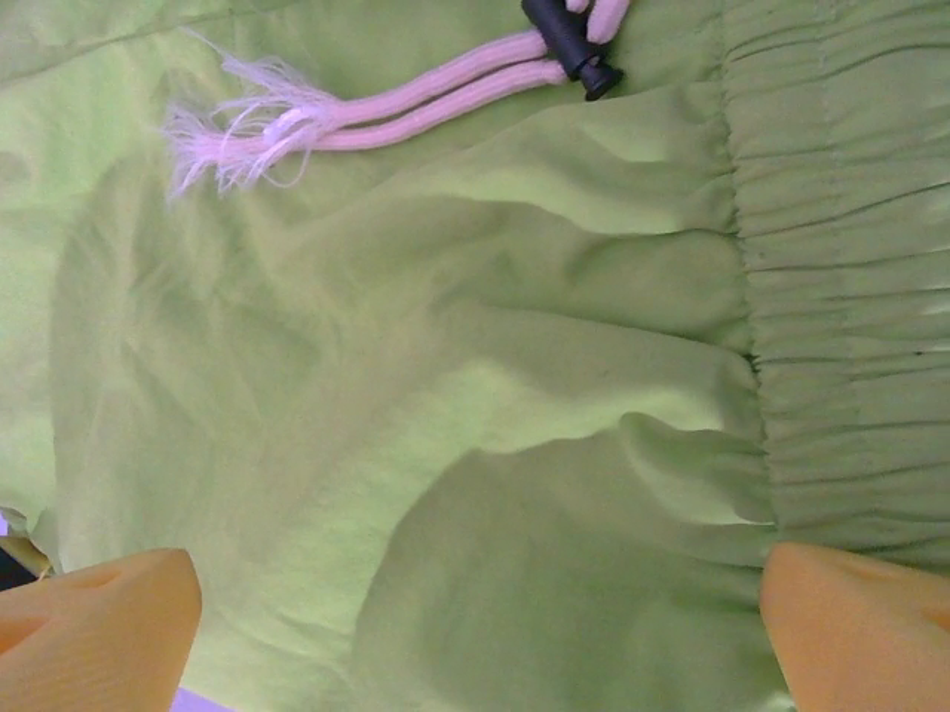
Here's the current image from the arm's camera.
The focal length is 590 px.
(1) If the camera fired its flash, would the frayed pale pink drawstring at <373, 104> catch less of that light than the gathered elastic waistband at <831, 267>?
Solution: Yes.
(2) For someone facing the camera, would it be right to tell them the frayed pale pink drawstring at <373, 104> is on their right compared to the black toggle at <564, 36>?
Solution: Yes.
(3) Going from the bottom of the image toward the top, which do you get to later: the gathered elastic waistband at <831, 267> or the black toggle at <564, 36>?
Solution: The black toggle.
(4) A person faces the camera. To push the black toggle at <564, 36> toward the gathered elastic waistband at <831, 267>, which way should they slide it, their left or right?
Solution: Left.
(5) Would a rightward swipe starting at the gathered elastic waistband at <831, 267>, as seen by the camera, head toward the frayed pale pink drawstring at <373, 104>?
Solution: No.
